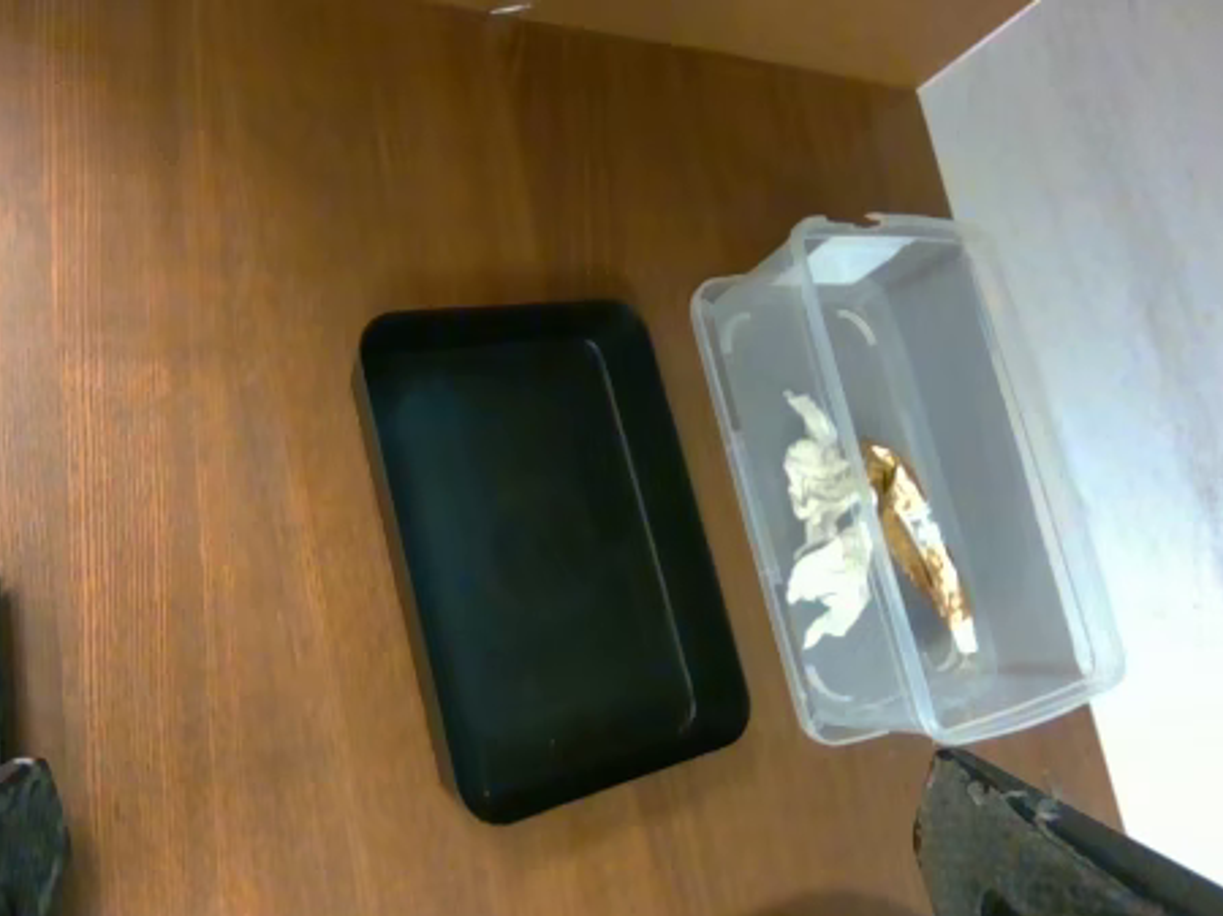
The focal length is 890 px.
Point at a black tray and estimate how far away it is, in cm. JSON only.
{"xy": [561, 593], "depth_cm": 51.3}
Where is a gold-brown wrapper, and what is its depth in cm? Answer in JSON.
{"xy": [922, 561], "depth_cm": 60.2}
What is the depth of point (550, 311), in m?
0.53
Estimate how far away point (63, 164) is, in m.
0.46
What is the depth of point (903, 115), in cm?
76.8
